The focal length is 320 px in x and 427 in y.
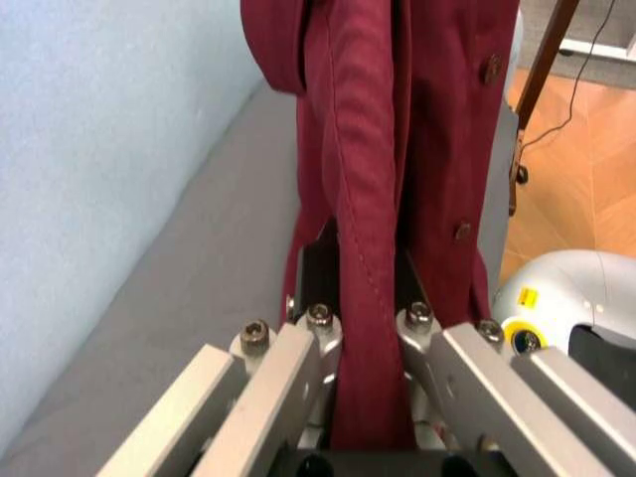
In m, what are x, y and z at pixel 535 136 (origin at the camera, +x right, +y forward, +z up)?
(0.866, 1.251, 0.306)

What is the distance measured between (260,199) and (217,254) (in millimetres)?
124

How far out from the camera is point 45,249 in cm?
48.6

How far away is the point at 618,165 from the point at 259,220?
1329 millimetres

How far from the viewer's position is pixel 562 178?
1.143 m

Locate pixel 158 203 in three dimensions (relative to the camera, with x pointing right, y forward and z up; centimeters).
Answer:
(-31.7, 65.1, 5.7)

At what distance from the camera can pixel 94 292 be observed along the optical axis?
0.566 metres

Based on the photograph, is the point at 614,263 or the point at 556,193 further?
the point at 556,193

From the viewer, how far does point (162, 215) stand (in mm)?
665

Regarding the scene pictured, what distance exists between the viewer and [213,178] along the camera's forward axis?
2.319ft

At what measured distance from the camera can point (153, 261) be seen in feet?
2.035

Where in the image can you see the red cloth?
(368, 200)

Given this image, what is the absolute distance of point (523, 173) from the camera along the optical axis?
1148 millimetres

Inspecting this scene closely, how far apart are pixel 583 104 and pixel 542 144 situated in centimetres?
30.0

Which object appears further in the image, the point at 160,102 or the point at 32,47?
the point at 160,102

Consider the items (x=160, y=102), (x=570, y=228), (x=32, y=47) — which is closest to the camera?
(x=32, y=47)

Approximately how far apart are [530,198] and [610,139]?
44.2 cm

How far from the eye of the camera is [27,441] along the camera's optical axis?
1.576ft
